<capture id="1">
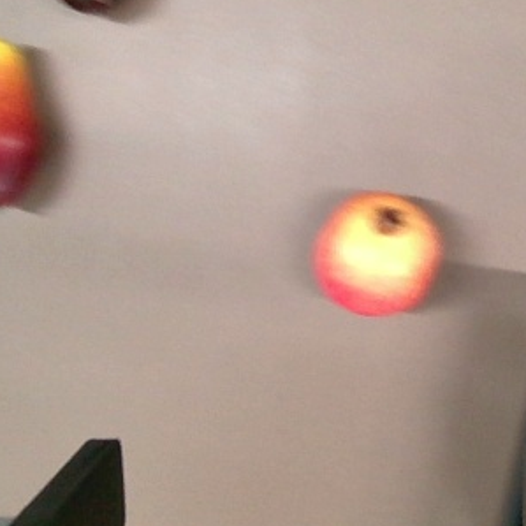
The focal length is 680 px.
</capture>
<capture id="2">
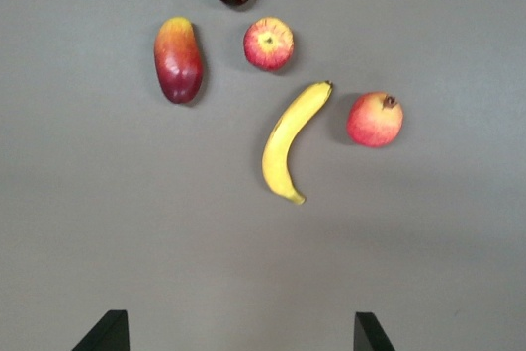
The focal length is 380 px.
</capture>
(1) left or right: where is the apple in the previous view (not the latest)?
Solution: right
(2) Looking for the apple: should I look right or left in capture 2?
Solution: right
